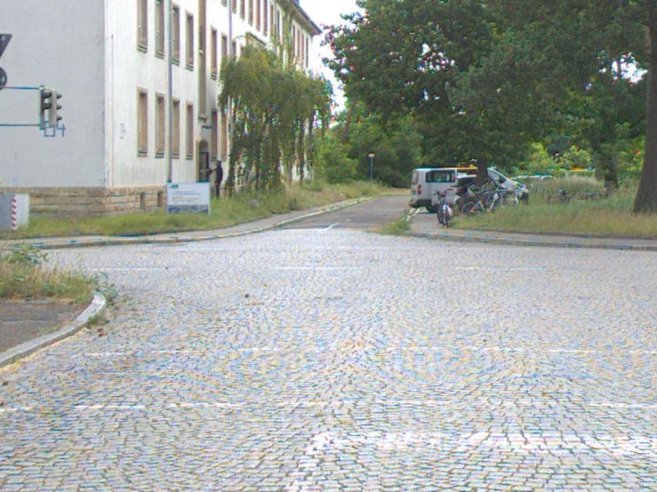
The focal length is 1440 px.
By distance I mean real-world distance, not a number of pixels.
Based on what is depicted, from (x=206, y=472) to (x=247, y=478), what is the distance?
0.23 meters

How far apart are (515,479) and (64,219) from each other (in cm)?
3136

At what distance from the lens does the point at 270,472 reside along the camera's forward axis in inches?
295

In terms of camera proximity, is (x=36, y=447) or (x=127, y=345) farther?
(x=127, y=345)

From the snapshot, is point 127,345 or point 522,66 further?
point 522,66

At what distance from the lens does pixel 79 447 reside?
8.38m

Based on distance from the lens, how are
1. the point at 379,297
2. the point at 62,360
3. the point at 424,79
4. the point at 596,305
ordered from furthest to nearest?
the point at 424,79
the point at 379,297
the point at 596,305
the point at 62,360

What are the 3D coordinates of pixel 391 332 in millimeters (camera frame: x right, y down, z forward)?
(600, 785, 13679)

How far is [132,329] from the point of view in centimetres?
1476

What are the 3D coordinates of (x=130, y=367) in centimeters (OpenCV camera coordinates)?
(-157, 92, 1179)

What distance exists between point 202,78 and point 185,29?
4985mm

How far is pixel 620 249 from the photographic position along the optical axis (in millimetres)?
28690

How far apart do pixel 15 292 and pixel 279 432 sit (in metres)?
8.95

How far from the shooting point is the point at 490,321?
14.7 metres

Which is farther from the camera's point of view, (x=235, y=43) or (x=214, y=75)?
(x=235, y=43)

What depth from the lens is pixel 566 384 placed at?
1027cm

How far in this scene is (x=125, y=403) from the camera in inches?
393

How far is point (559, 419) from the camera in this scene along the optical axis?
29.3ft

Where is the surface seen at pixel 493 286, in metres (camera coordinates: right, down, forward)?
(2.26, 0.53, 19.55)

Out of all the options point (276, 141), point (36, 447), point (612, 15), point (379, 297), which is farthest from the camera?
point (276, 141)

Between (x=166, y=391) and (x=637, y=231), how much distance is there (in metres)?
24.7

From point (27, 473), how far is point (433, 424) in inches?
94.6

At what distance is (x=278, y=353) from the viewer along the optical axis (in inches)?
488
